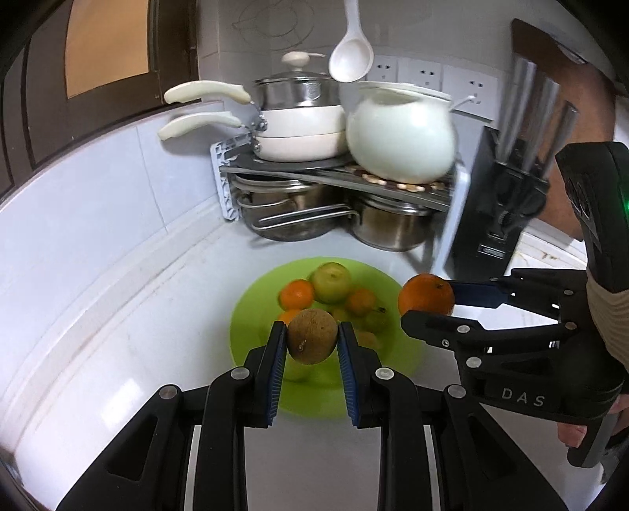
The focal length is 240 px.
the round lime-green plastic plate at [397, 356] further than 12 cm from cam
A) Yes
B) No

A

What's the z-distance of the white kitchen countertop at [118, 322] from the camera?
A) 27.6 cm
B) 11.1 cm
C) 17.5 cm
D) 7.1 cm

A

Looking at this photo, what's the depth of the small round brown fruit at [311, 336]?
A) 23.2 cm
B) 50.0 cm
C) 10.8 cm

C

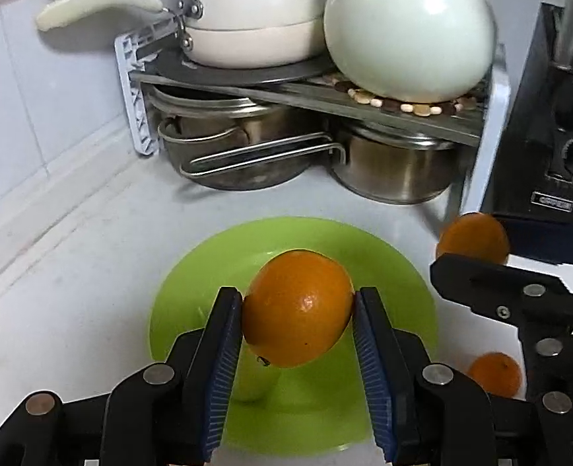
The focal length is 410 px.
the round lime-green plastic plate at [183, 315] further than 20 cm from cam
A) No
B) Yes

B

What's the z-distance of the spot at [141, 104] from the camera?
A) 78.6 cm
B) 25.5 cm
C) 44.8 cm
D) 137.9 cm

C

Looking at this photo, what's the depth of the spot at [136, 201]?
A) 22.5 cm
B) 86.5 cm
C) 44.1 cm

C

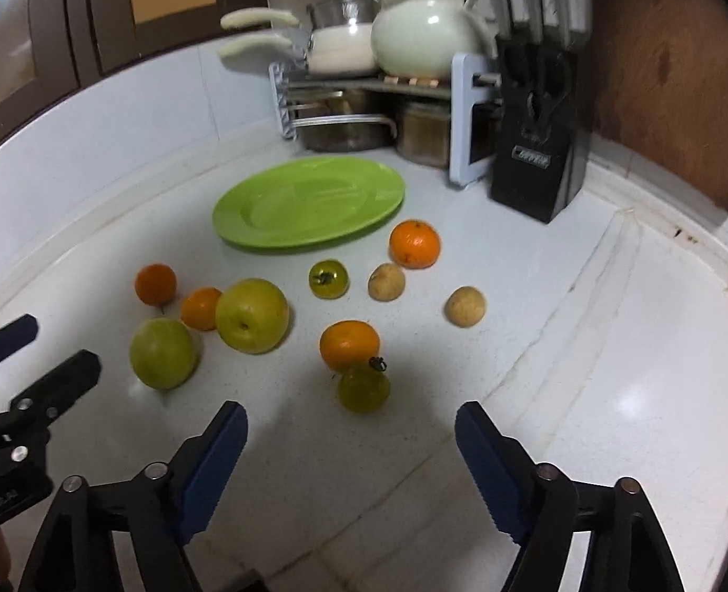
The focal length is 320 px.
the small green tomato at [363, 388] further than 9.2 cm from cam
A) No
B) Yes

B

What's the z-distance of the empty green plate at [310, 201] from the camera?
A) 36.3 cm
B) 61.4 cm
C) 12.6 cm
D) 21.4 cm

A

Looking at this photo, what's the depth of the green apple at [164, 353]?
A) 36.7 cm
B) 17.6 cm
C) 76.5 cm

B

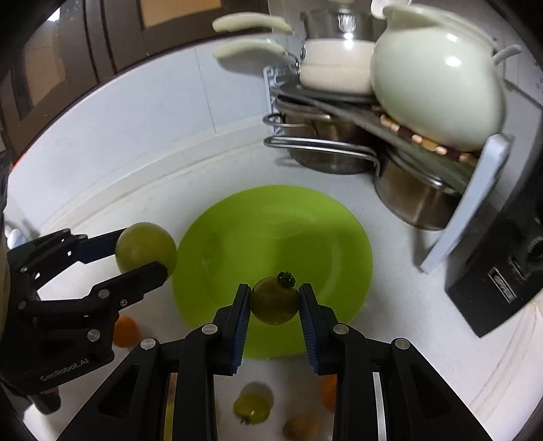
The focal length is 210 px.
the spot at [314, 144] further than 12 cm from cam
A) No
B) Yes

B

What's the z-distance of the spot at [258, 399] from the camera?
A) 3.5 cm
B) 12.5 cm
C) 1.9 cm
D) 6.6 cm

B

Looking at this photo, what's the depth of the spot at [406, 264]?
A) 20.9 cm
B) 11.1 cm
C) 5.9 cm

A

